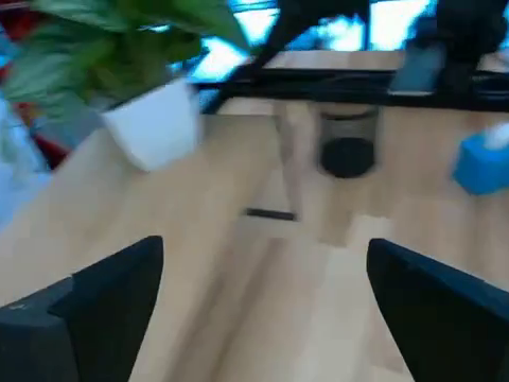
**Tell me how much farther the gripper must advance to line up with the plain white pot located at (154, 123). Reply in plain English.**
To be level with the plain white pot located at (154, 123), the gripper must still advance 19.5 centimeters.

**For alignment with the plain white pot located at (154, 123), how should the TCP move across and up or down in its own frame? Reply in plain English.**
Relative to where the gripper currently aims, the plain white pot located at (154, 123) lies 8.0 centimeters to the left and 1.3 centimeters up.

